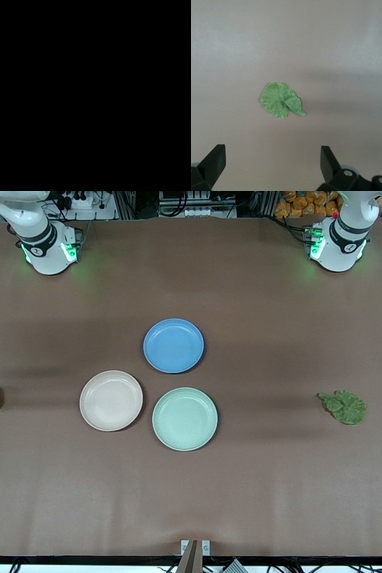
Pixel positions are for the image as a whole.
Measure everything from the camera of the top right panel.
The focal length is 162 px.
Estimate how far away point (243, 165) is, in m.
0.552
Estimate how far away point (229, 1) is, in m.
0.454
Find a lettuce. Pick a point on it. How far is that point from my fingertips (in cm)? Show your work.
Where the fingertips would meet: at (273, 153), depth ≈ 16.4 cm
Lettuce: at (281, 100), depth ≈ 50.8 cm
Ahead = object depth - fingertip depth = 50.8 - 16.4 = 34.4 cm
Right of the fingertips ≈ 0.4 cm
Down from the fingertips ≈ -3.7 cm
Distance = √(ahead² + right² + down²) = √(34.4² + 0.4² + (-3.7)²) = 34.6 cm
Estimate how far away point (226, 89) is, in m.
0.501
